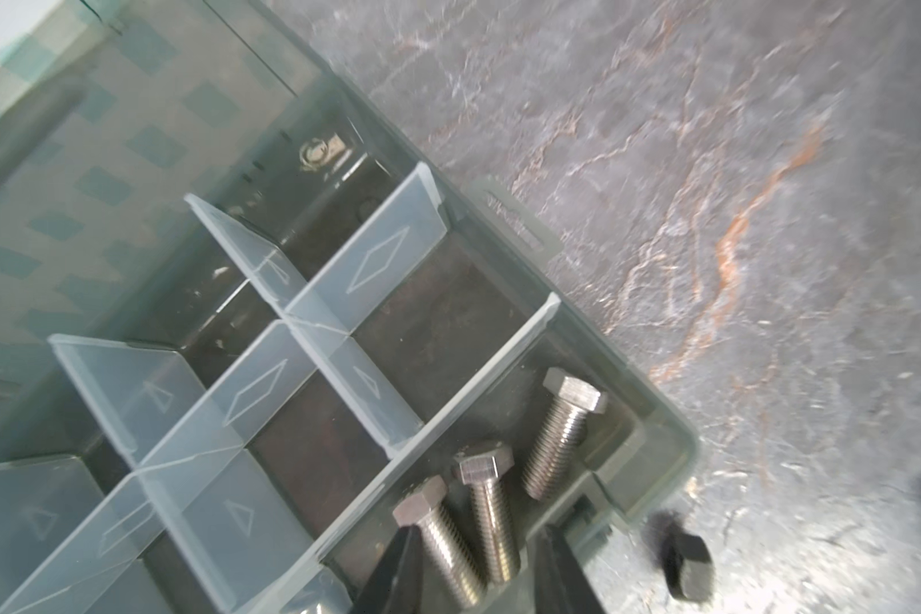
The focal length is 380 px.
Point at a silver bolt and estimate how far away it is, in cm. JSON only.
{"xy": [579, 398], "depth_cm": 15.0}
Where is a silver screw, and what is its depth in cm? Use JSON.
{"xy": [484, 461], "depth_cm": 15.1}
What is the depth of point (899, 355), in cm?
16.1
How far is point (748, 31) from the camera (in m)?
0.19
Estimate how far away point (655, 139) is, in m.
0.19
